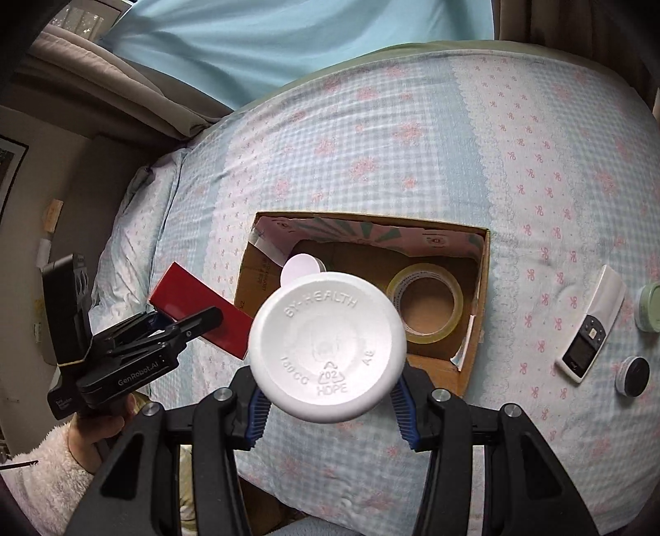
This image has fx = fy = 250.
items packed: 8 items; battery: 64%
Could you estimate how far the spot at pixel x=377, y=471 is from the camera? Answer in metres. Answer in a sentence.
Along the camera's viewing axis, the spot at pixel x=377, y=471 is 0.295 meters out.
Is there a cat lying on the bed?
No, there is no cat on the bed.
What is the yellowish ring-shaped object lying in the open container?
A roll of tape
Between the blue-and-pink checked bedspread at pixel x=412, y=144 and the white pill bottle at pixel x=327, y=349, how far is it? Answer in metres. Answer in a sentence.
The real-world distance between the white pill bottle at pixel x=327, y=349 and the blue-and-pink checked bedspread at pixel x=412, y=144 is approximately 0.402 meters.
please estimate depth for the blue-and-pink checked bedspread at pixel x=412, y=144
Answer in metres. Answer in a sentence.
The blue-and-pink checked bedspread at pixel x=412, y=144 appears at a camera distance of 0.362 meters.
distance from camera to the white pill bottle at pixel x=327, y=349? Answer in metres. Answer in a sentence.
The camera is separated from the white pill bottle at pixel x=327, y=349 by 0.080 meters.
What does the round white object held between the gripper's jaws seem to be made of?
White plastic
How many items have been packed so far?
So far, 8 items have been packed.
